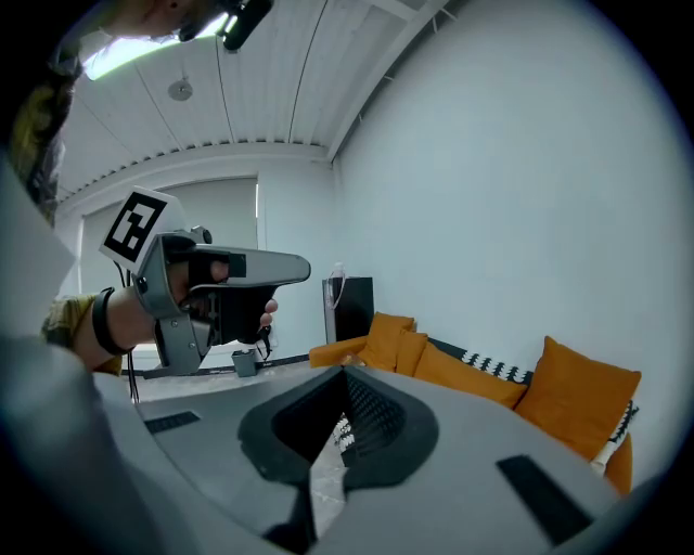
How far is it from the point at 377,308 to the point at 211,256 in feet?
4.35

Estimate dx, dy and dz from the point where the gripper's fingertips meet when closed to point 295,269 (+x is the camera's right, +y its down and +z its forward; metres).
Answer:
(-0.043, -0.064, 0.043)

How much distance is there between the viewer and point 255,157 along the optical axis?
5.000 feet

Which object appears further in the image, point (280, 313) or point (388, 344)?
point (280, 313)

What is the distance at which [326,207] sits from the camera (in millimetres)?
1872

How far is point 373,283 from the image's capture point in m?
1.40

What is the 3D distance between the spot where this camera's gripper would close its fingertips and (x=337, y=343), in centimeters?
115.6

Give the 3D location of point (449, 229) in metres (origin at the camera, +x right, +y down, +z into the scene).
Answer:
(0.508, -0.258, 0.726)

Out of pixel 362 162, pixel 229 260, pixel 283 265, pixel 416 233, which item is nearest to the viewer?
pixel 229 260

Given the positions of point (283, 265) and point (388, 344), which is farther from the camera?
point (388, 344)

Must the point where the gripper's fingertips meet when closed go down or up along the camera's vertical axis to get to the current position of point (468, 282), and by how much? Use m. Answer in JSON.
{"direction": "up", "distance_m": 0.045}

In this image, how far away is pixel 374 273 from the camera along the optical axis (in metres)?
1.37

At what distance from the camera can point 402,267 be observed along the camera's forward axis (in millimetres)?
1058

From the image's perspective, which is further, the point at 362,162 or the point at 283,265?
the point at 362,162

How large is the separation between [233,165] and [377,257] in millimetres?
1979

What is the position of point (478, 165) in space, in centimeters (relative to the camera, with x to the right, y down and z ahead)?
(58.1, -51.4, 52.1)

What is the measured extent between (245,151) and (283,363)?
8.213ft

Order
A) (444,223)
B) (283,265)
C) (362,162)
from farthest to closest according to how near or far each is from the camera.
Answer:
1. (362,162)
2. (444,223)
3. (283,265)

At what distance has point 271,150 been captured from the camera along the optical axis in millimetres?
1547

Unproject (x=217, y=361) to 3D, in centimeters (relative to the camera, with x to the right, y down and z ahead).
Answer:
(-142.5, 88.4, 139.6)

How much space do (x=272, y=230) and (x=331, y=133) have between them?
1.38 m

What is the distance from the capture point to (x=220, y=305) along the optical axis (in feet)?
0.47

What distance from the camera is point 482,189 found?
539 millimetres

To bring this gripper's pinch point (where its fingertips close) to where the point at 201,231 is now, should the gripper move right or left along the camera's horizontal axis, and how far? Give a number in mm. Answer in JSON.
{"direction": "left", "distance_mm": 154}

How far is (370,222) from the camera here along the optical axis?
136.8cm

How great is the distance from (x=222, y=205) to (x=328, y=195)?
125.4 cm

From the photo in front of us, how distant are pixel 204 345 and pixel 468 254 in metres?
0.88
